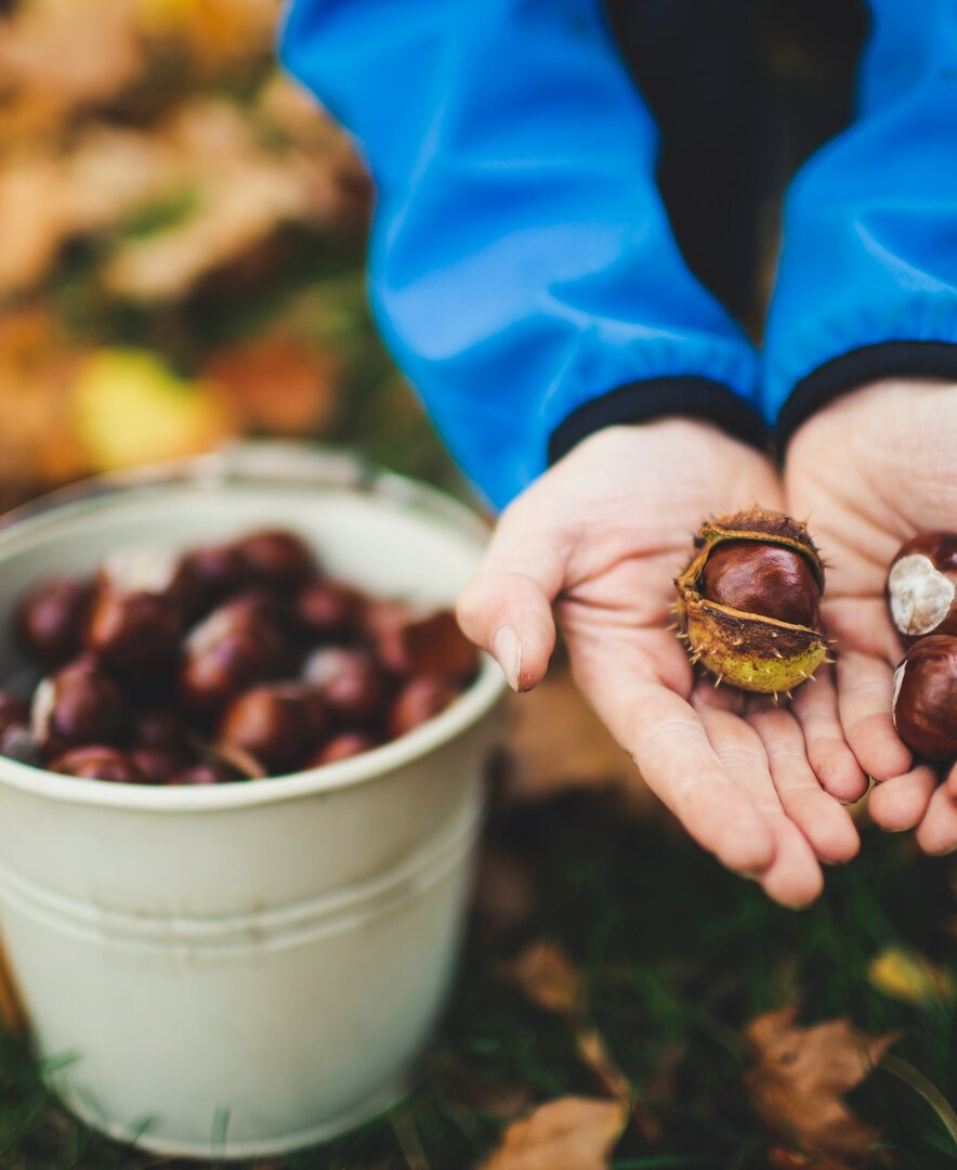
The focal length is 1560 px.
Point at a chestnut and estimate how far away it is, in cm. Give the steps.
Position in the image: (762, 582)
Opposite edges: (705, 564), (820, 599)
Size in pixels = sqrt((820 - 705)**2 + (599 - 564)**2) = 120 px
Physical size ~ 3.3 cm
Distance = focal length * physical size / size in pixels = 1560 * 3.3 / 120 = 42.9 cm
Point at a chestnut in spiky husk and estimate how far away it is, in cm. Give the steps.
Position in the image: (754, 601)
Opposite edges: (745, 512), (761, 690)
Size in pixels = sqrt((761 - 745)**2 + (690 - 512)**2) = 179 px
Physical size ~ 4.9 cm
Distance = focal length * physical size / size in pixels = 1560 * 4.9 / 179 = 42.7 cm
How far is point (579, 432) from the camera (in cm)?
48.9
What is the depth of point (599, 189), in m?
0.511
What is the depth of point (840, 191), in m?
0.485
